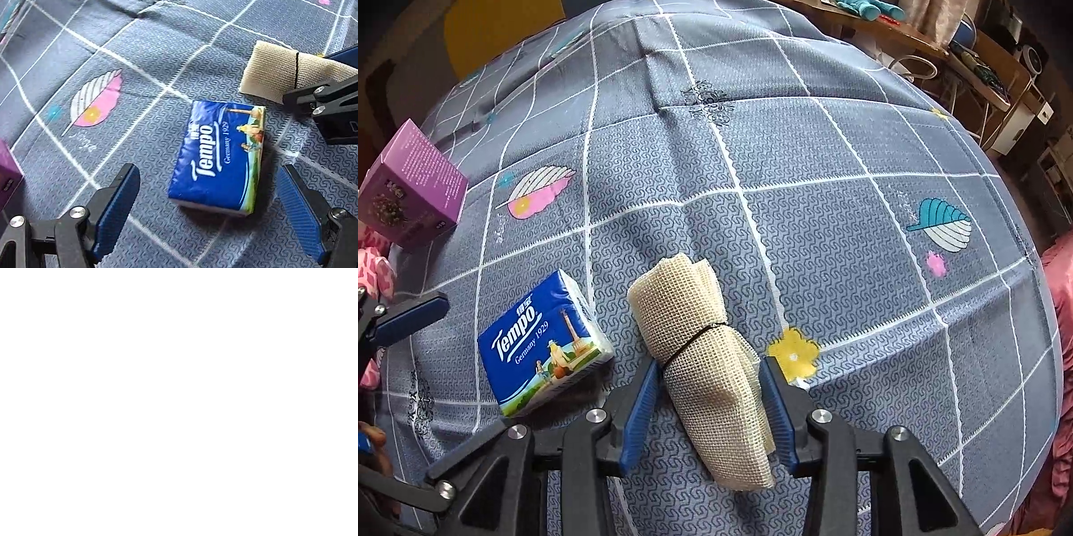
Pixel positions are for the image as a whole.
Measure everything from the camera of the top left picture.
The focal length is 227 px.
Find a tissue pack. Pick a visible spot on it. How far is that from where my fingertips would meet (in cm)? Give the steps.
Where the fingertips would meet: at (206, 163), depth ~ 13.1 cm
Tissue pack: at (222, 165), depth ~ 13.3 cm
Ahead = object depth - fingertip depth = 13.3 - 13.1 = 0.2 cm
Right of the fingertips ~ 0.9 cm
Down from the fingertips ~ 0.2 cm
Straight-line distance = sqrt(ahead**2 + right**2 + down**2) = sqrt(0.2**2 + 0.9**2 + 0.2**2) = 0.9 cm
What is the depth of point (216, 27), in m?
0.231
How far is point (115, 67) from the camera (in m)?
0.216
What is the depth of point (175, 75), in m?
0.204
